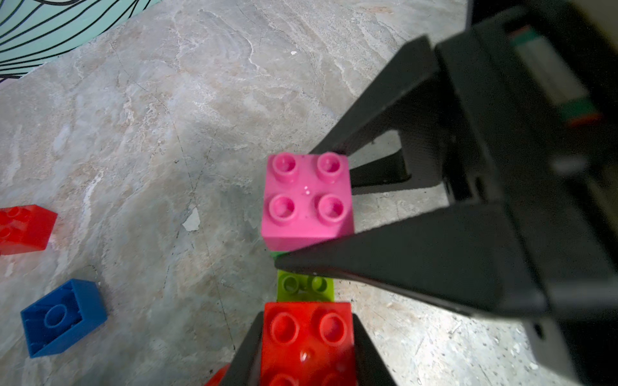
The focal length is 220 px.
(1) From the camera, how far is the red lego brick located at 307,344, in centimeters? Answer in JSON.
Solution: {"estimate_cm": 7.6}
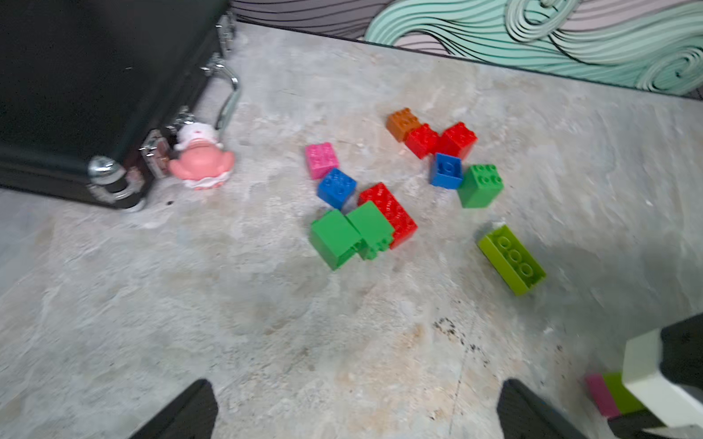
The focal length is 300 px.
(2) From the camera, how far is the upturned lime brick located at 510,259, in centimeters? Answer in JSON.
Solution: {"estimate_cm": 30.8}
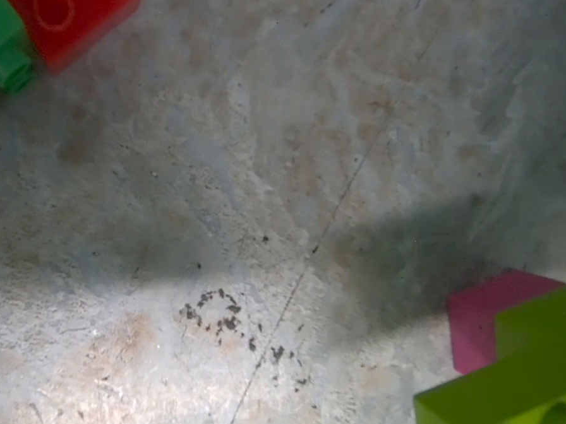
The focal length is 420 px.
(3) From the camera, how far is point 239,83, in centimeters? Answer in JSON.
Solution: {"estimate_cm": 13.7}
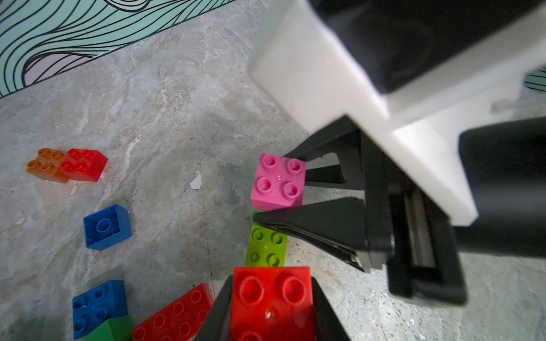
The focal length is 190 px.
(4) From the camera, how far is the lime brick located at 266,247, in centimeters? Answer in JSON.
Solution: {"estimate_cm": 14.9}
